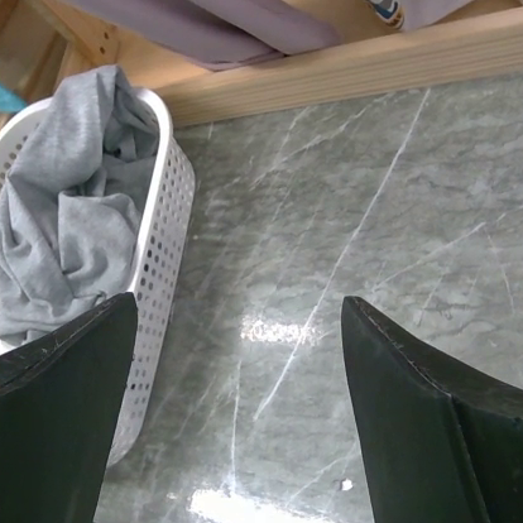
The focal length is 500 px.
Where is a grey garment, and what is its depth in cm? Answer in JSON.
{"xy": [71, 202], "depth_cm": 38.7}
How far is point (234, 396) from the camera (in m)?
0.40
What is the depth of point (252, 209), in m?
0.45
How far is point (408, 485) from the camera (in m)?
0.09
